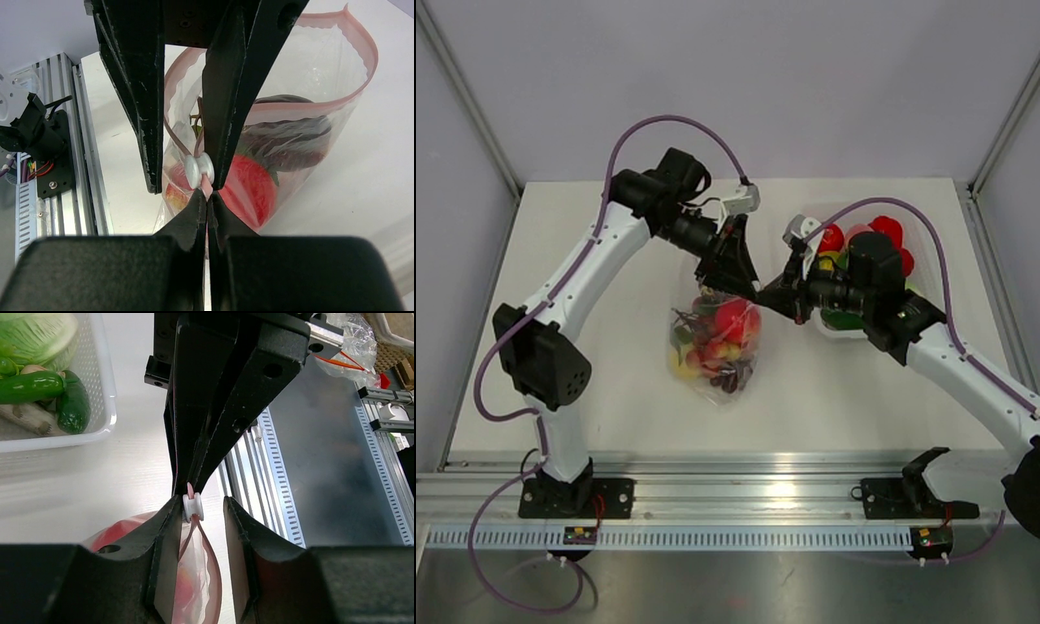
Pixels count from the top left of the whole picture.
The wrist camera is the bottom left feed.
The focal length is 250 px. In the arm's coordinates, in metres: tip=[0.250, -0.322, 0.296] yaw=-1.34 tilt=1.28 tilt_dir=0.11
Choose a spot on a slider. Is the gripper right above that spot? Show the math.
Slider: pixel (193, 507)
Where the gripper would land: (136, 546)
Offset right in the picture ≈ -0.009 m, after correcting for the viewing angle (in raw pixels, the point is right of the landing spot)
Offset up in the picture ≈ -0.005 m, after correcting for the viewing angle (in raw pixels, the point is above the landing spot)
Picture right, in the arm's axes = (cos(yaw), sin(yaw)) = (cos(-1.34), sin(-1.34)) = (0.229, -0.973)
Picture up, in the arm's axes = (-sin(yaw), cos(yaw)) = (0.973, 0.229)
Move = offset right × picture right + offset up × picture up = -0.009 × (0.229, -0.973) + (-0.005) × (0.973, 0.229) = (-0.007, 0.008) m
Target = tip + move = (0.250, -0.322) + (-0.007, 0.008) = (0.243, -0.314) m
Length of the move = √((-0.007)² + 0.008²) = 0.011 m
Lined up (within 0.02 m)? 0.011 < 0.02, so yes
